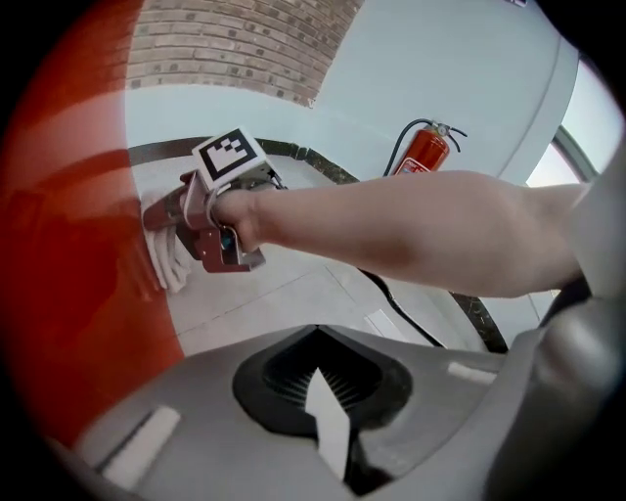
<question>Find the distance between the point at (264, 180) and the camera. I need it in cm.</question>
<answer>17.0</answer>
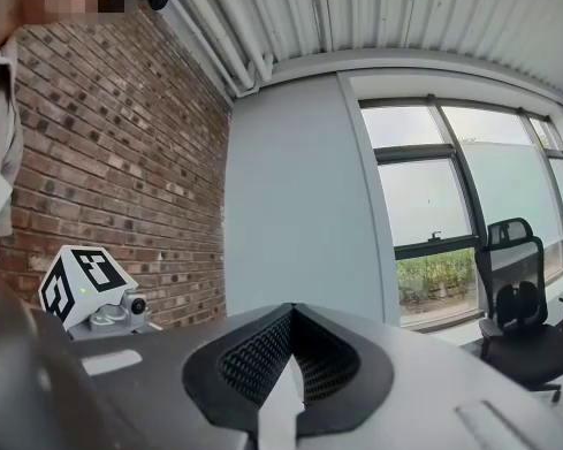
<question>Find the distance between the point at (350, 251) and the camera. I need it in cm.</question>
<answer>99.7</answer>
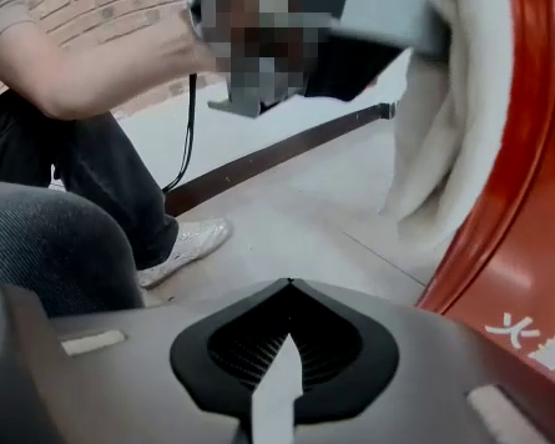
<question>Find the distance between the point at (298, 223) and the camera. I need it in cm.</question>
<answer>44.6</answer>
